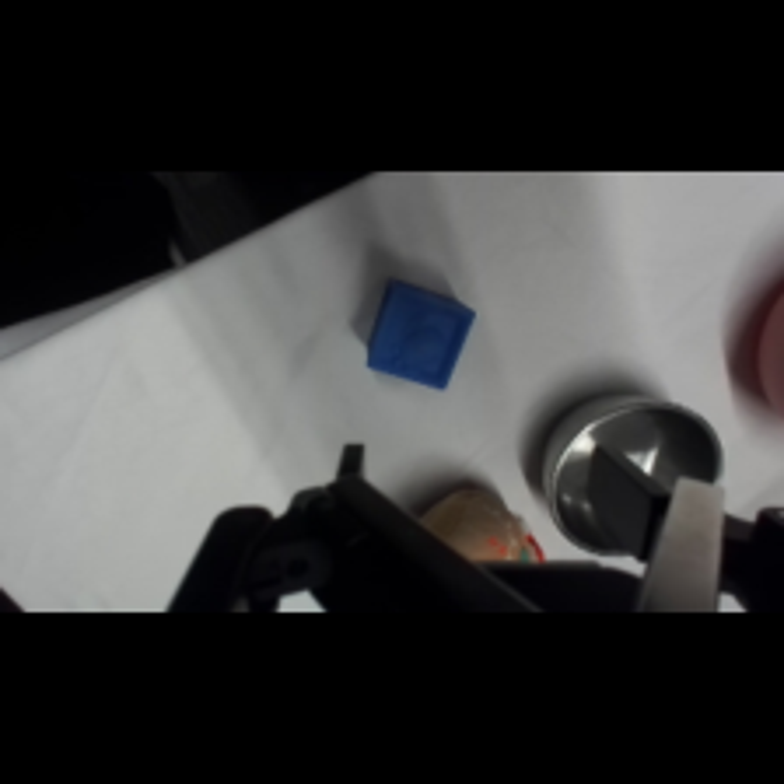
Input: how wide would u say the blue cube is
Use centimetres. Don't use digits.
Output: Six centimetres
